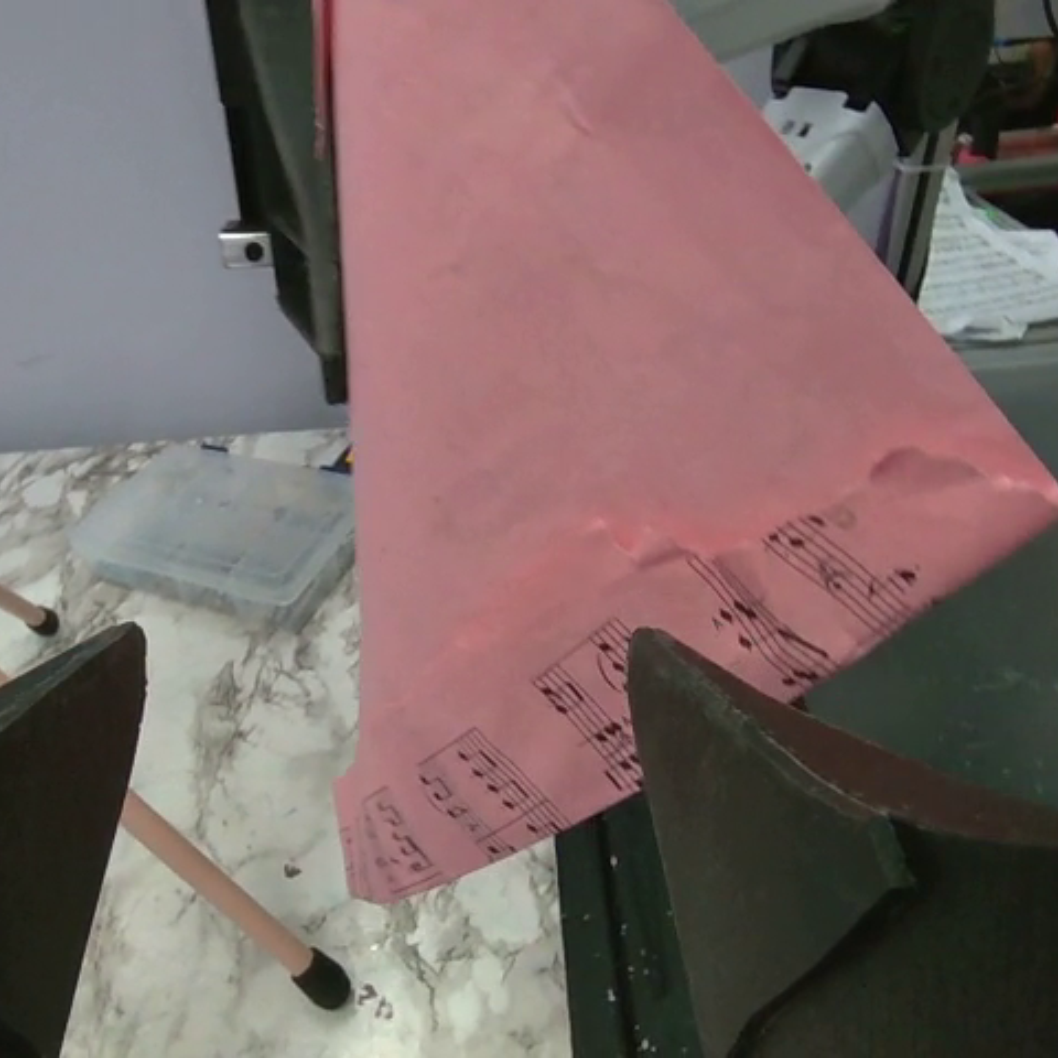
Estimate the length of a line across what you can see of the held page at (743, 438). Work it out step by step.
True span ≈ 11.6 cm
Opposite edges: (355, 451), (1013, 429)
Span in pixels = sqrt((1013 - 355)^2 + (451 - 429)^2) = 658 px
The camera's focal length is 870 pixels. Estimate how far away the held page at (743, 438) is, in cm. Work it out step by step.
Distance = focal length * true span / span in pixels = 870 * 11.6 / 658 = 15.3 cm
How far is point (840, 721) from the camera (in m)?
0.490
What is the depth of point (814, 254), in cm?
12.5
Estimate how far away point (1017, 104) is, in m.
1.211
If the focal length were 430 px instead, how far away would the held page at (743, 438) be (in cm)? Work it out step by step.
Distance = focal length * true span / span in pixels = 430 * 11.6 / 658 = 7.6 cm
